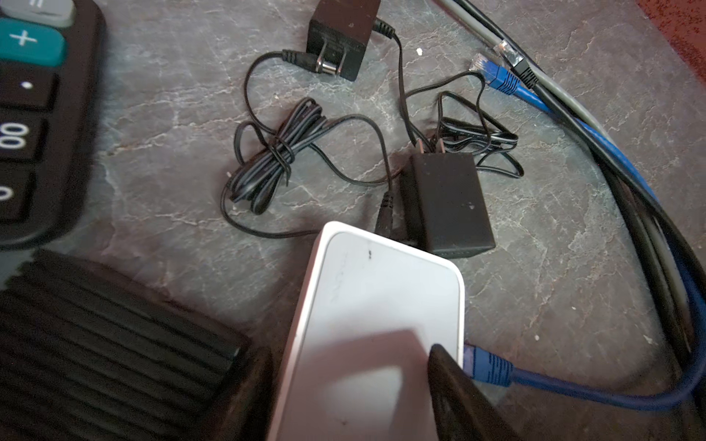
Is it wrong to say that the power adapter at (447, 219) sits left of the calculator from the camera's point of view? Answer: Yes
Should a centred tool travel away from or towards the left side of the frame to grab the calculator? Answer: Towards
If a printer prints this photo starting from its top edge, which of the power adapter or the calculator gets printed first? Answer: The calculator
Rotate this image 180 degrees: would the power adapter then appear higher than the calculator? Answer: Yes
